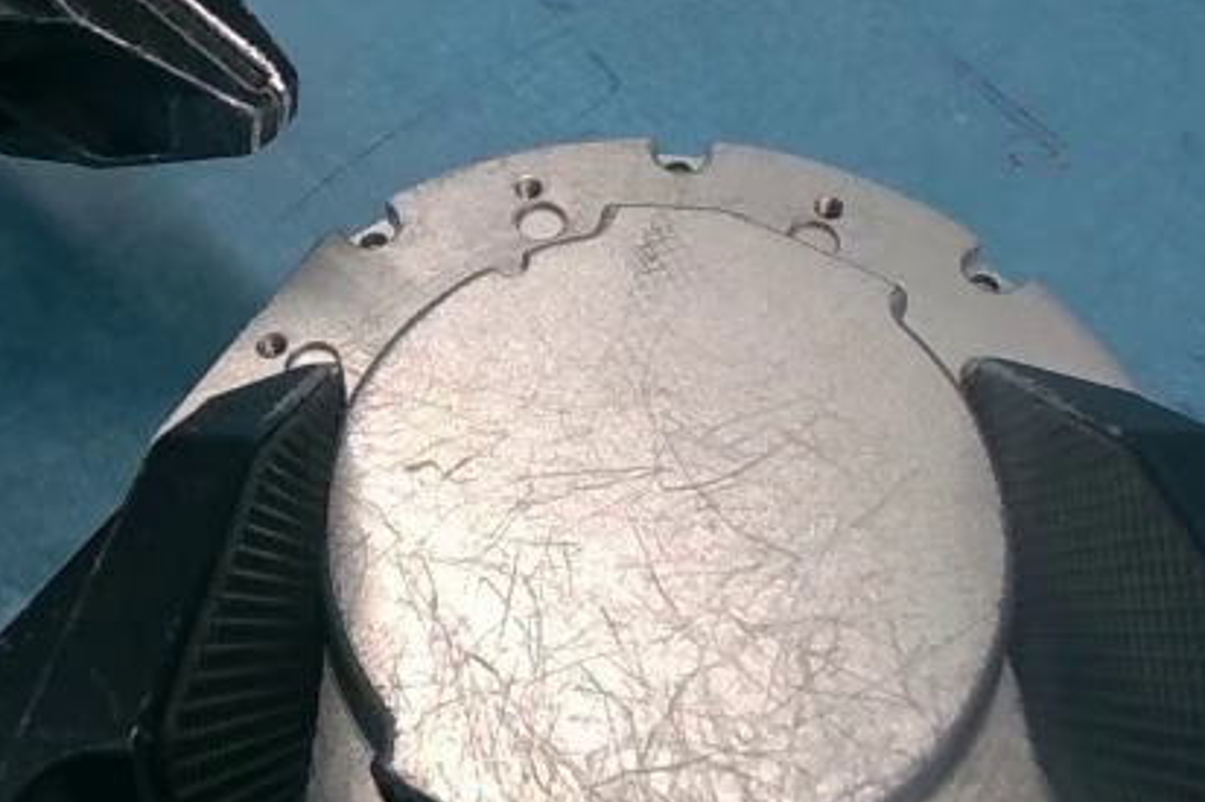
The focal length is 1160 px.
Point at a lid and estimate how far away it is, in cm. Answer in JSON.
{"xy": [663, 549], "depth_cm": 9.0}
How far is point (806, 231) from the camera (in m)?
0.118
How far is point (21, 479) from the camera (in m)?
0.138
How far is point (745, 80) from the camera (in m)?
0.182
